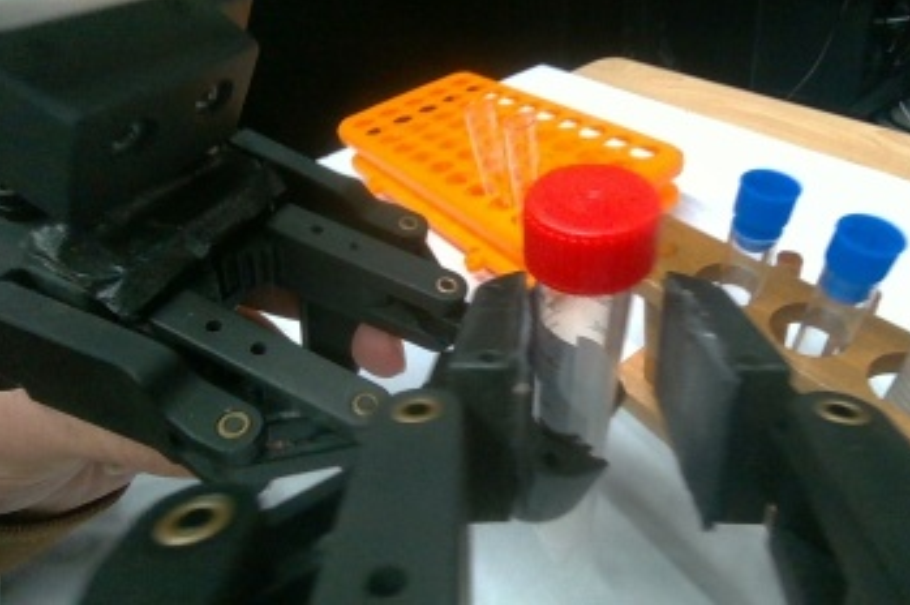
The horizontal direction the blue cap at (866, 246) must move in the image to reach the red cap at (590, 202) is left.
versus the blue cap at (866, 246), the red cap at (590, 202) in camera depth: closer
